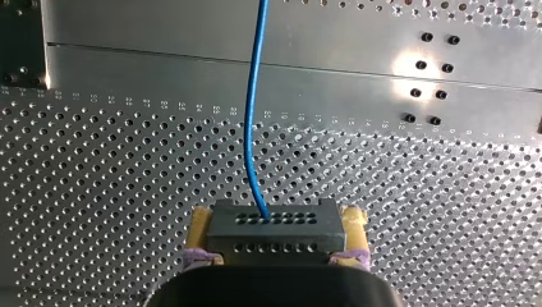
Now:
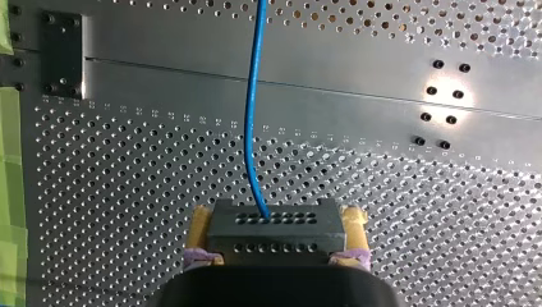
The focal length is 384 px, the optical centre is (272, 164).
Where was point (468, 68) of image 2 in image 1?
[457, 40]
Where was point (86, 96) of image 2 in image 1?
[51, 86]
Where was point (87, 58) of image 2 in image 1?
[49, 43]
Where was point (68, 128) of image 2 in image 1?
[33, 122]
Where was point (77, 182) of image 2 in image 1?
[48, 180]
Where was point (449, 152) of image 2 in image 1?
[439, 128]
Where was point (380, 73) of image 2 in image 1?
[368, 49]
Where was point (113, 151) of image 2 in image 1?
[85, 145]
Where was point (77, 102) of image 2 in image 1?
[41, 93]
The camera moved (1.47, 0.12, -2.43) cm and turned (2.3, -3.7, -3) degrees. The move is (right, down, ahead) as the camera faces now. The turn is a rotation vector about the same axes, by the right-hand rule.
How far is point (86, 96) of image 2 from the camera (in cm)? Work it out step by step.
Match in image 1: (51, 86)
Lens distortion: small
With the camera's turn undone = (51, 86) rotated by (-2.3, 3.7, 3) degrees = (88, 94)
Parallax in x = 88 - 86 = 2 px, too small to triangulate
Depth ≈ 48.5 cm
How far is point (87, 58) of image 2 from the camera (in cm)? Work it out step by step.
Match in image 1: (49, 43)
Lens distortion: small
With the camera's turn undone = (49, 43) rotated by (-2.3, 3.7, 3) degrees = (89, 53)
Parallax in y = 53 - 58 = -5 px, too small to triangulate
Depth ≈ 47.6 cm
